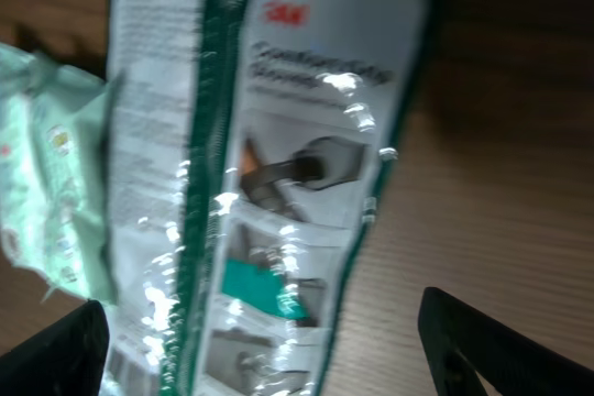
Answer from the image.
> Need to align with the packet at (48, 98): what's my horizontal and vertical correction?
3.6 inches left, 1.8 inches up
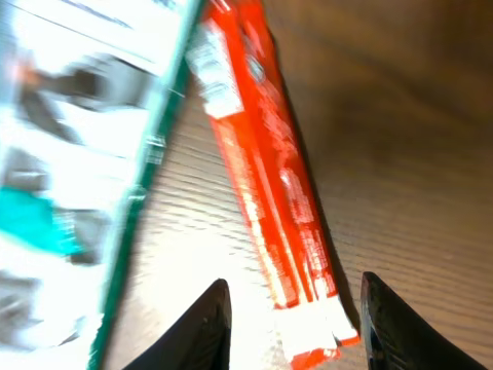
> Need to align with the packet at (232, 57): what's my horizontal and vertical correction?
0.8 inches left, 2.5 inches up
